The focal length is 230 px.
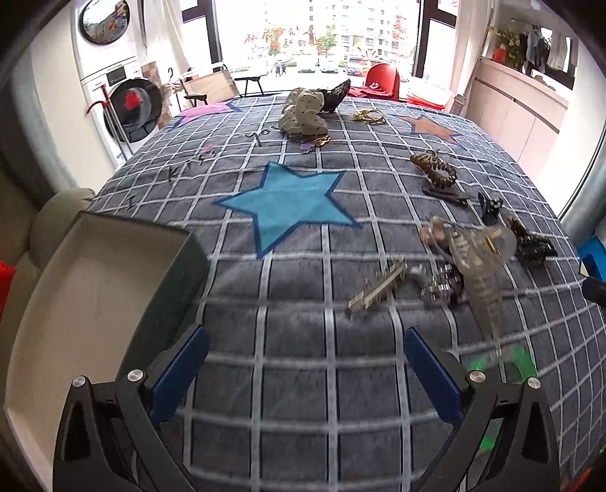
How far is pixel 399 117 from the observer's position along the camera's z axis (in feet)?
1.19

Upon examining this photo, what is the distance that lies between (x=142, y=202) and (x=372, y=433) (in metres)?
0.31

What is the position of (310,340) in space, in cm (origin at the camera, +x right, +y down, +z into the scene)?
(0.3, 4.9, 13.6)

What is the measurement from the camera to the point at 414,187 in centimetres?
22.5

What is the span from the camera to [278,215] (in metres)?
0.20

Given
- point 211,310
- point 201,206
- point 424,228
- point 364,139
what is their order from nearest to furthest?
point 211,310, point 424,228, point 201,206, point 364,139

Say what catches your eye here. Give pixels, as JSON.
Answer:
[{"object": "white-lined box", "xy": [94, 287]}]

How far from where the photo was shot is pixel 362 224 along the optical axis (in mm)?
191

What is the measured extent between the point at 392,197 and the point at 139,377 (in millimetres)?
235

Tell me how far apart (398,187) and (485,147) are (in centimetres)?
32.9

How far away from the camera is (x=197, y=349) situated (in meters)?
0.10

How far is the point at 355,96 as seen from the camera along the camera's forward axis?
50.44 inches

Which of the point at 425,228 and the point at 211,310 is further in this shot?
the point at 425,228

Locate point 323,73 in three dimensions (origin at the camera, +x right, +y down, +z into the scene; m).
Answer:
(0.161, -1.646, 1.587)

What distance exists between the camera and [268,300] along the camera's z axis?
0.15 metres

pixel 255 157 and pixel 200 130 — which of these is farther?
pixel 200 130

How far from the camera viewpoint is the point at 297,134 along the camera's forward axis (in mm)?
290

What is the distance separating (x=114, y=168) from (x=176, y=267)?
1314mm
